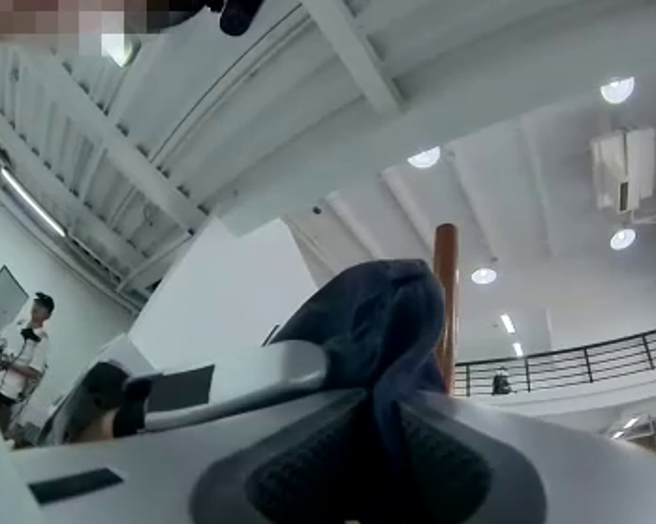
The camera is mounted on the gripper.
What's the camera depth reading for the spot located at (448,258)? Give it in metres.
0.33
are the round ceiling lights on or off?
they're on
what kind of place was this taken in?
indoors, a big room with a high ceiling
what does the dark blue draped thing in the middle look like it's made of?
fabric
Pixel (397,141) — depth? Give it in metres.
1.35
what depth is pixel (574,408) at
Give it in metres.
3.90
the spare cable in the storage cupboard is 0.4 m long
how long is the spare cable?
0.4 m
